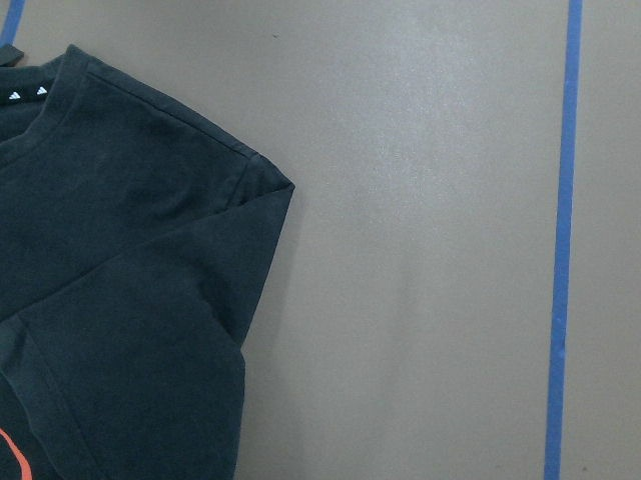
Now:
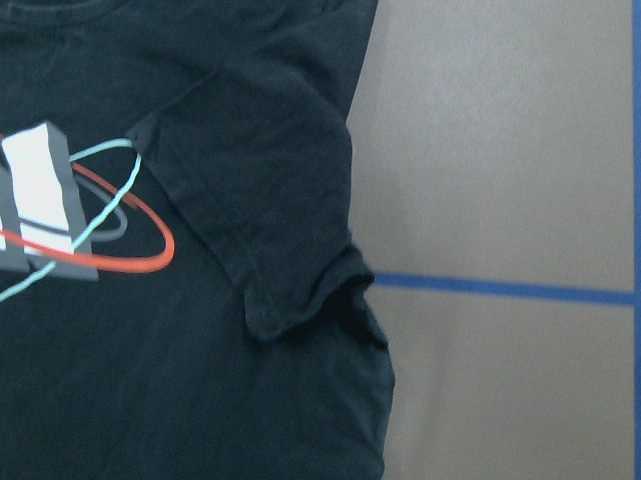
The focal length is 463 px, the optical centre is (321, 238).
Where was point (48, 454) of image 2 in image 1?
out of view
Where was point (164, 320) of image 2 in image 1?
out of view
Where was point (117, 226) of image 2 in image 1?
out of view
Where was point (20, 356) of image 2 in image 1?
out of view
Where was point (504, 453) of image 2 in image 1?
out of view
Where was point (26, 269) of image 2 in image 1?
out of view
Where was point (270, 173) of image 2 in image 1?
[151, 405]
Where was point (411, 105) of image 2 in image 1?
[318, 326]
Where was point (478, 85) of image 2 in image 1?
[392, 309]
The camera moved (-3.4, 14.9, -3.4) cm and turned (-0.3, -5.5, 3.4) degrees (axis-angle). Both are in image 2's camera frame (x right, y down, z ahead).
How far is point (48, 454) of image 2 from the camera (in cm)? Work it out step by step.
Same point in image 1: out of view, so can't triangulate
Estimated depth ~ 30.4 cm
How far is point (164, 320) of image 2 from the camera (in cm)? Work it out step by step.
Same point in image 1: out of view, so can't triangulate
Estimated depth ~ 31.3 cm
